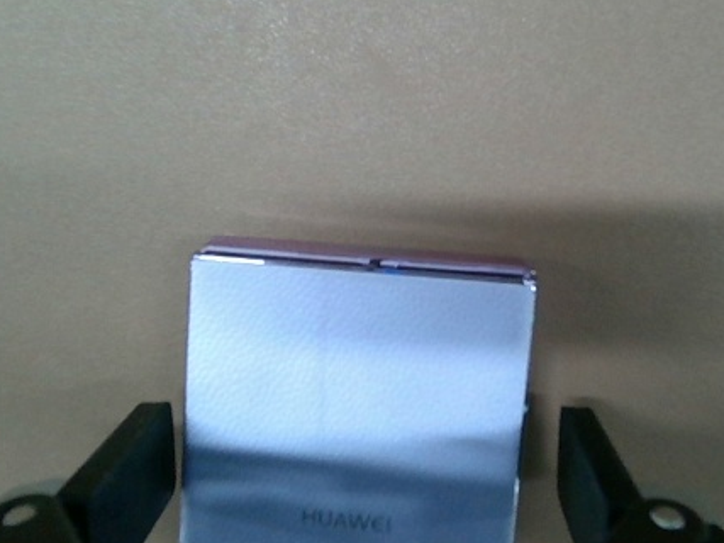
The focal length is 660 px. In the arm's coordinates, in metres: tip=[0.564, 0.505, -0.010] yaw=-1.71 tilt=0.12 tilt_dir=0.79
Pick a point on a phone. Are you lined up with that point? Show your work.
Phone: at (356, 377)
Going straight down, the gripper lands at: (373, 423)
Error right in the image ≈ -0.001 m
Error up in the image ≈ 0.019 m
Image right, in the arm's axes = (cos(yaw), sin(yaw)) = (cos(-1.71), sin(-1.71)) = (-0.139, -0.990)
Image up, in the arm's axes = (-sin(yaw), cos(yaw)) = (0.990, -0.139)
Move = error right × image right + error up × image up = -0.001 × (-0.139, -0.990) + 0.019 × (0.990, -0.139) = (0.019, -0.002) m
New position = tip + move = (0.564, 0.505) + (0.019, -0.002) = (0.583, 0.503) m
Length of the move = √(0.019² + (-0.002)²) = 0.019 m
Lined up (within 0.02 m)? 0.019 < 0.02, so yes
